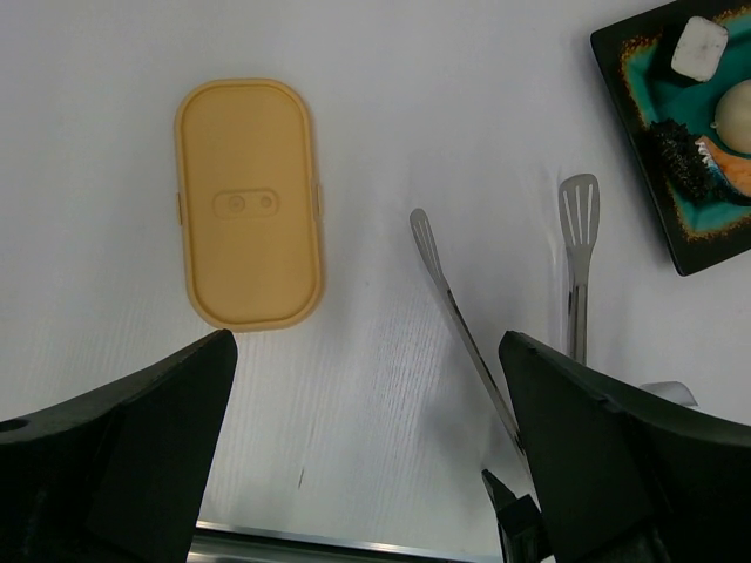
If someone looks at this photo as it is, which side, left or right, should they search for the lid @ (249, 187)?
left
Turn this photo upside down. Is the gripper then to the right or left of the lid @ (249, 187)?
left
